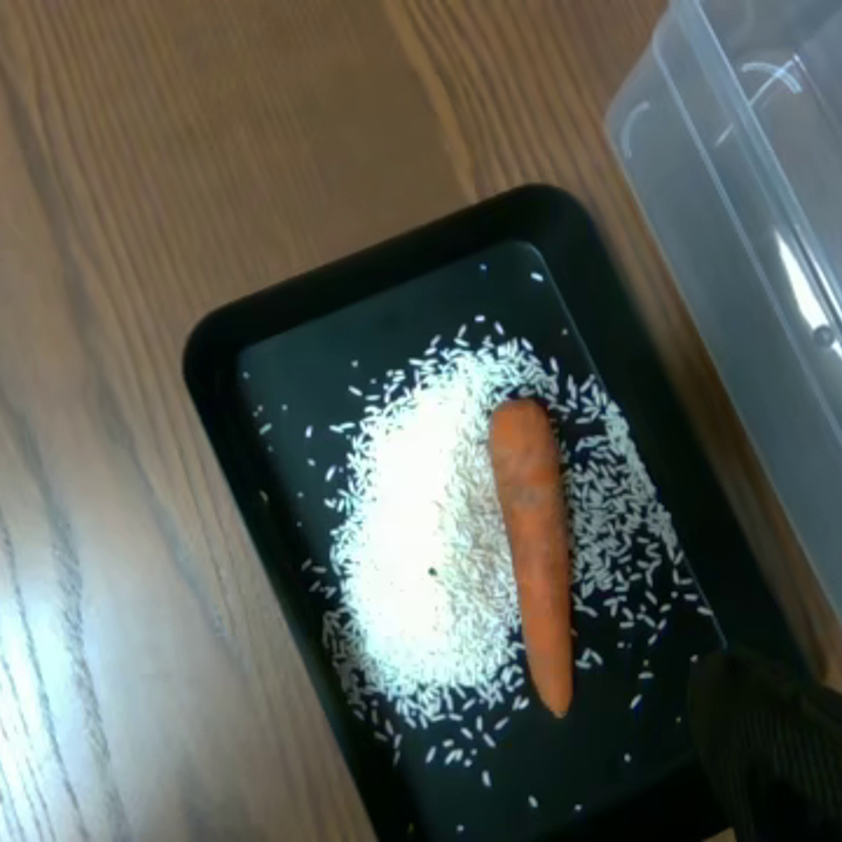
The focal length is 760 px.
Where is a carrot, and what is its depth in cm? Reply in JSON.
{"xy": [525, 447], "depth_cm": 32.5}
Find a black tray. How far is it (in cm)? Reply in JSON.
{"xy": [333, 326], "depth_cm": 35.4}
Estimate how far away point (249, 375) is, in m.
0.350
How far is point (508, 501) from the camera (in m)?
0.330
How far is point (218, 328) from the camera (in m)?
0.344
